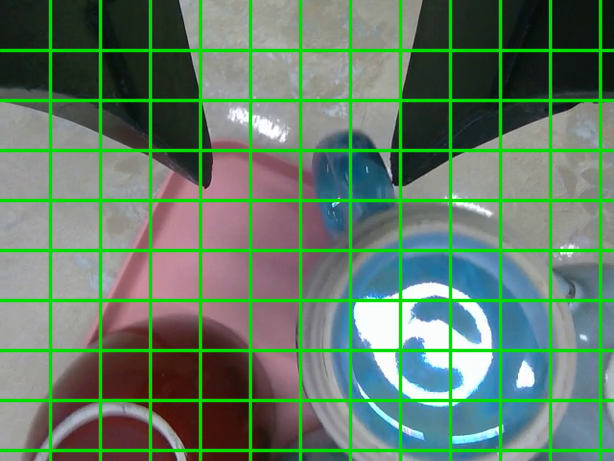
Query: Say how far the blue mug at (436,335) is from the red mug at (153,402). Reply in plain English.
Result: Roughly 0.103 meters.
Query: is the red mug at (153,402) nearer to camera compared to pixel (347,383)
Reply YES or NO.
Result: NO
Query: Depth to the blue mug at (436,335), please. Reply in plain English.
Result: 0.107 meters from the camera.
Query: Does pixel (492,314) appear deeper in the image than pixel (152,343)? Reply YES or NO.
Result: NO
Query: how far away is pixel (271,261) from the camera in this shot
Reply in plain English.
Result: 0.225 meters.
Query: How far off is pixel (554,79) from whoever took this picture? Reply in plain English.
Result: 0.055 meters.
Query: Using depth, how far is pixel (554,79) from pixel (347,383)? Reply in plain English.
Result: Around 0.086 meters.
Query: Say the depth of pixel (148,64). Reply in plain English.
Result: Maybe 0.086 meters.
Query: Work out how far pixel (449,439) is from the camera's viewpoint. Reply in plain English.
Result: Maybe 0.102 meters.
